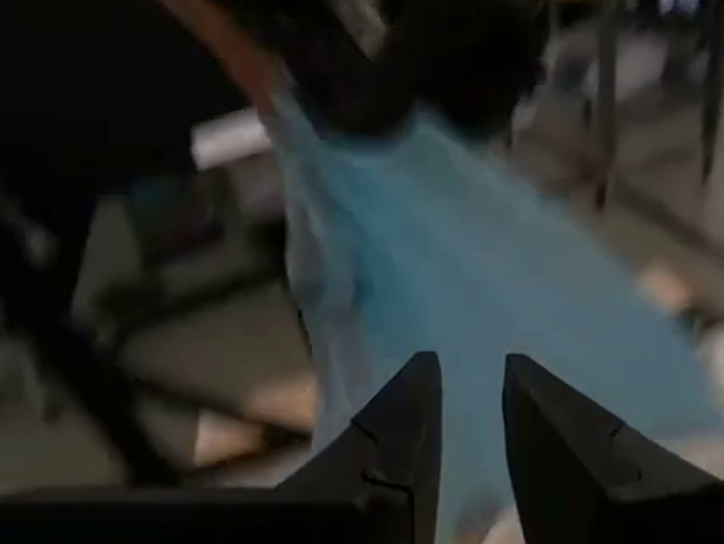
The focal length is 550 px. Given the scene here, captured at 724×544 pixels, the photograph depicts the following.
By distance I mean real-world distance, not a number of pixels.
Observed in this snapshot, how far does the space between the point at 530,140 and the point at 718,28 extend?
1198mm

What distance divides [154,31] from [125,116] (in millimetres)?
254

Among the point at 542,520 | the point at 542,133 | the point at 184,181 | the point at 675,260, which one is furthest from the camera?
the point at 542,133

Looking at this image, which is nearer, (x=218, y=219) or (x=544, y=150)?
(x=218, y=219)

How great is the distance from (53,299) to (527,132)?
335.6cm

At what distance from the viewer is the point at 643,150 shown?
109.52 inches

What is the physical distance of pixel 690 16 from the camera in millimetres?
2384

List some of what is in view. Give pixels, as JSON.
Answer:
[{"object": "bag", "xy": [459, 266]}]

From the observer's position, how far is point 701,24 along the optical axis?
7.778ft

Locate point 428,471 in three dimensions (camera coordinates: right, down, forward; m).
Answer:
(0.009, 0.028, 0.076)

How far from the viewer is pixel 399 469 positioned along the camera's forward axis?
0.207 feet

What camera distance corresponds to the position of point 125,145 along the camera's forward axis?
1.703m

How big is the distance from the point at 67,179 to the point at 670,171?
2.563 metres

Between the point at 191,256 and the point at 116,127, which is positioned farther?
the point at 116,127

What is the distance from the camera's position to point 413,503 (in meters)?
0.065

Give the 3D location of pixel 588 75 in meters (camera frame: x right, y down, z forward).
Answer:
(1.125, -0.972, 2.670)

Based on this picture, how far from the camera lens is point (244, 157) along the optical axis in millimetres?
1211

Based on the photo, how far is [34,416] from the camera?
2133mm
